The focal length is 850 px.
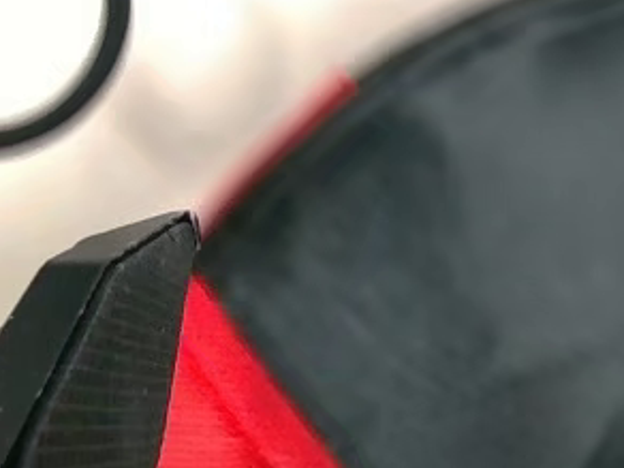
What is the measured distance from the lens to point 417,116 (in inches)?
7.06

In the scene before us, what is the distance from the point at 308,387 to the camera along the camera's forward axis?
0.153m

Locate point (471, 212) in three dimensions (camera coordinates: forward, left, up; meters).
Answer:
(0.165, -0.032, 0.004)

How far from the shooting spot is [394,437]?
0.478 ft

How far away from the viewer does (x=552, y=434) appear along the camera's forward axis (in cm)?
14.1

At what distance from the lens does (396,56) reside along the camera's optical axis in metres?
0.189

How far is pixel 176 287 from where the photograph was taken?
0.099 m

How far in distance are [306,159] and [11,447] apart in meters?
0.123

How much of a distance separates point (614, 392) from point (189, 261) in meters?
0.080

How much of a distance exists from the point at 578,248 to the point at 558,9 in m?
0.061

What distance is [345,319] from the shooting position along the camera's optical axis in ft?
0.520

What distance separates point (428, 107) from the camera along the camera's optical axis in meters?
0.180

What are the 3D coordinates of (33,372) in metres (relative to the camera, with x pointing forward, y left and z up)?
(0.069, 0.022, -0.011)

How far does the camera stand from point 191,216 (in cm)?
10.5

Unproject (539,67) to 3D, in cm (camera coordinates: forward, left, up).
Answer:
(18.0, -5.0, 3.7)
